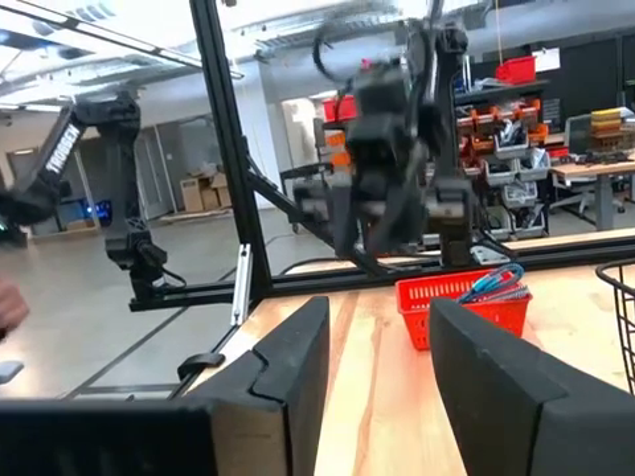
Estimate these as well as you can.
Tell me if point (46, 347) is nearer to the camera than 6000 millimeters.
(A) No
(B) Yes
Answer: B
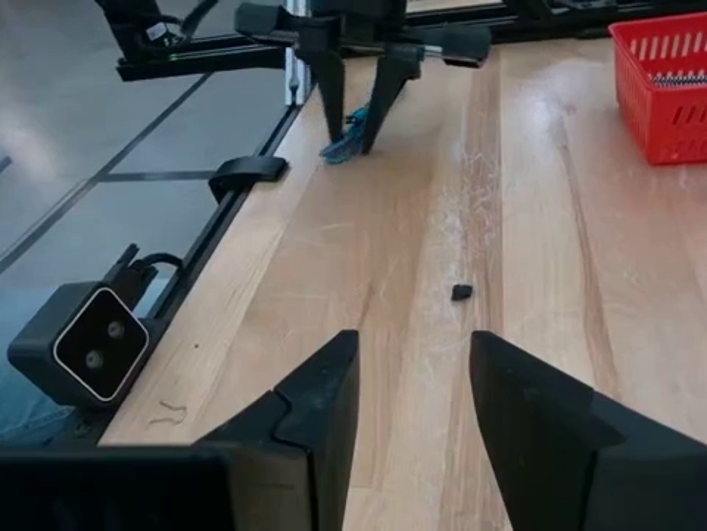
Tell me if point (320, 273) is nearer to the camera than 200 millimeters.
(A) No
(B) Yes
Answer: A
